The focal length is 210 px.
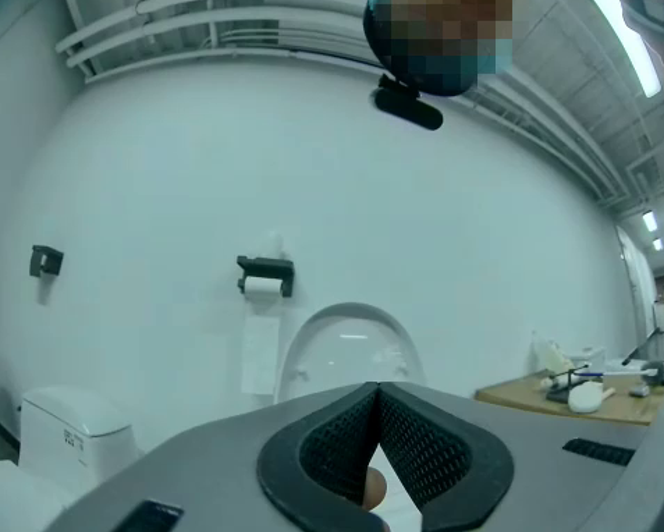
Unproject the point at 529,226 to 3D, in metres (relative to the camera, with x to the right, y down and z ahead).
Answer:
(1.247, -0.282, 0.980)

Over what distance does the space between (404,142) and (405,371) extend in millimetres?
1103

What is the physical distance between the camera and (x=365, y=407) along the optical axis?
0.085 meters

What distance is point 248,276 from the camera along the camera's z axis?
0.656 meters

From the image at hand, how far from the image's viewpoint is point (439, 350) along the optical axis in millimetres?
686

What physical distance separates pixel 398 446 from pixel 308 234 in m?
0.734

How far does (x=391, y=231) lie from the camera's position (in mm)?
819

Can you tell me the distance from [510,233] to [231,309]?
1.397 m

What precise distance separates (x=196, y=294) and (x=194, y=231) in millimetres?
231

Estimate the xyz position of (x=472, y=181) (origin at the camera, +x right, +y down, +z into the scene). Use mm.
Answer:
(789, -506, 1002)

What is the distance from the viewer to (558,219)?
3.571 feet

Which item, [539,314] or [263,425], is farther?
[539,314]

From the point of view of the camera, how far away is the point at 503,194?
3.353 ft

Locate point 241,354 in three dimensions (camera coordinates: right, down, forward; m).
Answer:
(-0.292, 0.272, 0.622)

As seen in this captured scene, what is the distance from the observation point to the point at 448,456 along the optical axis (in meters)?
0.047

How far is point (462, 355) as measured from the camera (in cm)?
68.7

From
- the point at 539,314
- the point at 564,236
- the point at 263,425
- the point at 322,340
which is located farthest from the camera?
the point at 564,236

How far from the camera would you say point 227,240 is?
0.731 meters

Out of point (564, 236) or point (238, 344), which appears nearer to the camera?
point (238, 344)

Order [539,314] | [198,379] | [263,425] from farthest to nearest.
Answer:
[539,314] → [198,379] → [263,425]

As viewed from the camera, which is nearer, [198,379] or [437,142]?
[198,379]

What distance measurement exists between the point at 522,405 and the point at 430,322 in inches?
17.35

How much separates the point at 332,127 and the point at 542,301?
1.501 meters
